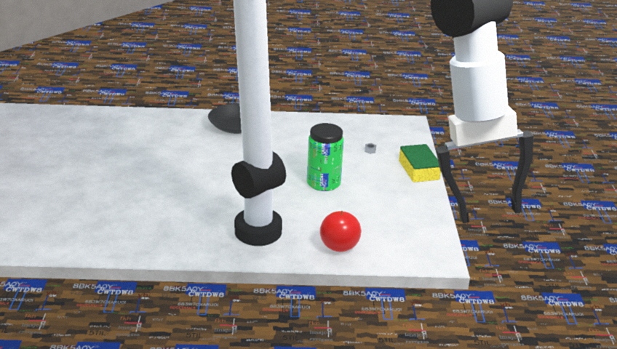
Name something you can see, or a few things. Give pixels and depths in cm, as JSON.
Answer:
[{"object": "sponge", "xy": [420, 163], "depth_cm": 186.2}]

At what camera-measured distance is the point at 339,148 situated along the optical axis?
5.826ft

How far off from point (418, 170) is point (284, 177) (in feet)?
1.22

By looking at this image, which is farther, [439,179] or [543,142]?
[543,142]

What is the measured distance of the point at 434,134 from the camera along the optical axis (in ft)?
12.42

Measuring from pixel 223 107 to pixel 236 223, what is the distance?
51.5 centimetres

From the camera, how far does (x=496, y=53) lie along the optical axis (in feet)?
3.59

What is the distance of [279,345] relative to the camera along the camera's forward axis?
8.441 feet

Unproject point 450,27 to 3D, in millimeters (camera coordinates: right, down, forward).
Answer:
(177, -185, 1071)

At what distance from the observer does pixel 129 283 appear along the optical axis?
9.190 ft

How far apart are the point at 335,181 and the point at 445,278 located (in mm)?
351

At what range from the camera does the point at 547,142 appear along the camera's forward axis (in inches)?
148.00

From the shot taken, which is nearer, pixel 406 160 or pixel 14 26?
pixel 406 160

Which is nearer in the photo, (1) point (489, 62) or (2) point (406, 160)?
(1) point (489, 62)

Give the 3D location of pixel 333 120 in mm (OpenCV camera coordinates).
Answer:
(62, -134, 2109)

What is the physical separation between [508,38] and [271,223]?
349.6 cm

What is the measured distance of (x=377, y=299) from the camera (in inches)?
109.44

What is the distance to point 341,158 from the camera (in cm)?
180.0
